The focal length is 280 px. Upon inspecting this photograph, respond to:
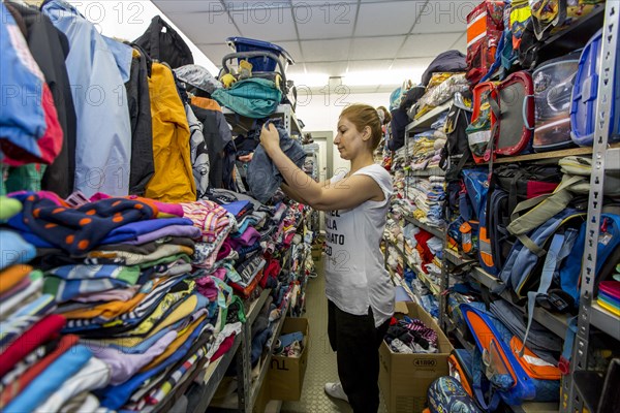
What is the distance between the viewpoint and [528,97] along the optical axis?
117 centimetres

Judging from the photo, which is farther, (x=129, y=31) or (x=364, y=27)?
(x=364, y=27)

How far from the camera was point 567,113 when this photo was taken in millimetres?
1006

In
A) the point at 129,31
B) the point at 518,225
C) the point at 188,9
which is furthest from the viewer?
the point at 188,9

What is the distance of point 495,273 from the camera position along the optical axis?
4.38 feet

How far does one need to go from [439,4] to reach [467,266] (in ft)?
9.27

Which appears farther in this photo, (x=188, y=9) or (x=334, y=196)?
(x=188, y=9)

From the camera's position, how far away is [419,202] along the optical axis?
105 inches

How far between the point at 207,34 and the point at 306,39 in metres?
1.24

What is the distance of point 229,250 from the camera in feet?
3.12

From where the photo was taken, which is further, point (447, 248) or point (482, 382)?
point (447, 248)

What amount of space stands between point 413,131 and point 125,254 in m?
3.08

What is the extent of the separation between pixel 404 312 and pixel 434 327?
0.36 meters

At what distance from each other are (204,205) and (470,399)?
5.23 feet

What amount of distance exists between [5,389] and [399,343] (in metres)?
2.02

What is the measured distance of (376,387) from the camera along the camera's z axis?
58.5 inches

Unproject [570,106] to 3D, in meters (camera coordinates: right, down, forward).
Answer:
(0.90, -0.34, 0.95)

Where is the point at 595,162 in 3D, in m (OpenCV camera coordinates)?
(0.86, -0.13, 0.84)

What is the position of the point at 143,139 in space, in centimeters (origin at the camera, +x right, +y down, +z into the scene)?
(-54, -21, 89)

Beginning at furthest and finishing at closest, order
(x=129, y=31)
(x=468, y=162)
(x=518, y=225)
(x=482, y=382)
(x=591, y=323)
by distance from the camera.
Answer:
1. (x=129, y=31)
2. (x=468, y=162)
3. (x=482, y=382)
4. (x=518, y=225)
5. (x=591, y=323)

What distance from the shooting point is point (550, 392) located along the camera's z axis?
1051 mm

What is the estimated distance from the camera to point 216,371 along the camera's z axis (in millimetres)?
820

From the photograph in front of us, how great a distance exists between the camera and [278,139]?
124cm
